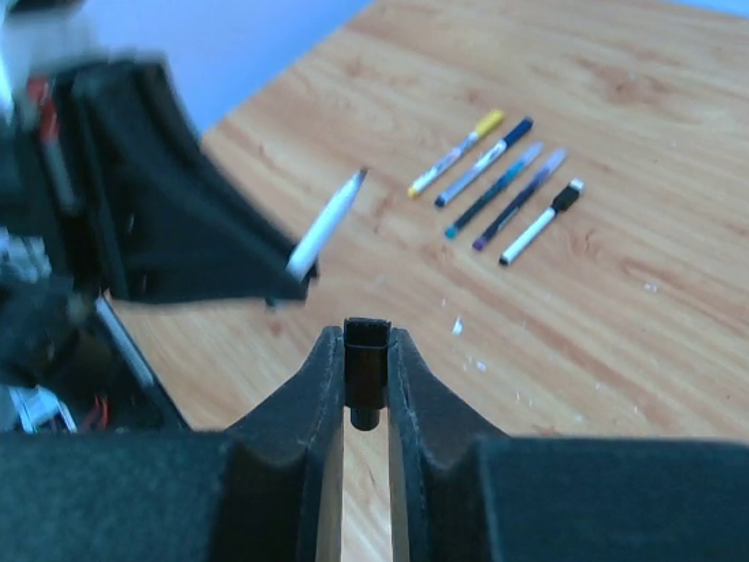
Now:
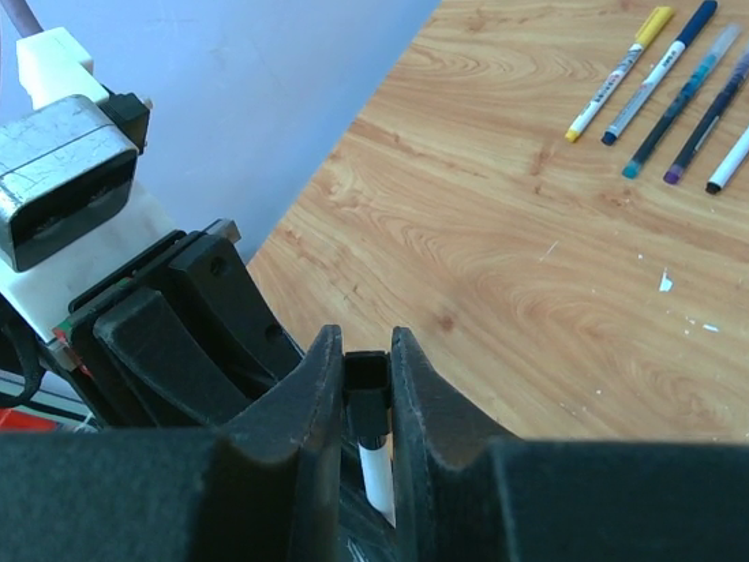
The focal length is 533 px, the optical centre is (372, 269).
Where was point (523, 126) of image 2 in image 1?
[375, 171]
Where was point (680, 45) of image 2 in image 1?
[503, 145]
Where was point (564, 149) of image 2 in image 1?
[404, 201]
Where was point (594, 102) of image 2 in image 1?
[434, 170]
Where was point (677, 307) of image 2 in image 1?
[461, 346]
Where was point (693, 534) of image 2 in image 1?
on the gripper
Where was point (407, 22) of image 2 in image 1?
[292, 43]
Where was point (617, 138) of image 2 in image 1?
[445, 204]
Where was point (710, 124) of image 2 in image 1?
[511, 212]
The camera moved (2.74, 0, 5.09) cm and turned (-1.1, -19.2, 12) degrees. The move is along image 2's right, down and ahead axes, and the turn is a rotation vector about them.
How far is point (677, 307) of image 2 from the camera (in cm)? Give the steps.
Same point in image 1: (461, 346)
Lens distortion: small
Corrected for the turn = (461, 346) rotated by (1.1, 19.2, -12) degrees = (677, 302)
Disparity in y = 302 − 307 = -5 px, too small to triangulate
Estimated depth ≈ 34.5 cm
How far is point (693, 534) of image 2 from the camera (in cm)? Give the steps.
Same point in image 1: it moves with the camera, so can't triangulate
Estimated depth ≈ 3.0 cm
